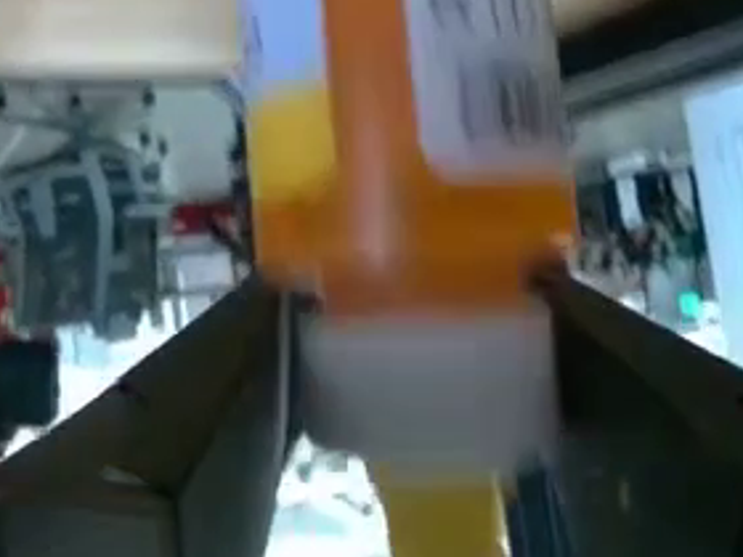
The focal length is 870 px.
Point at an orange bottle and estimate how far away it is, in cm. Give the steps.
Location: (388, 17)
Edge pixels: (254, 182), (569, 159)
Apparent size = √((569 − 254)² + (182 − 159)²) = 316 px
Real size ≈ 3.6 cm
Depth = focal length × real size / apparent size = 870 × 3.6 / 316 = 9.9 cm
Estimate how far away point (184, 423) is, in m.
0.07
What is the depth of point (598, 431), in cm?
8.5
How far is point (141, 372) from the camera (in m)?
0.08
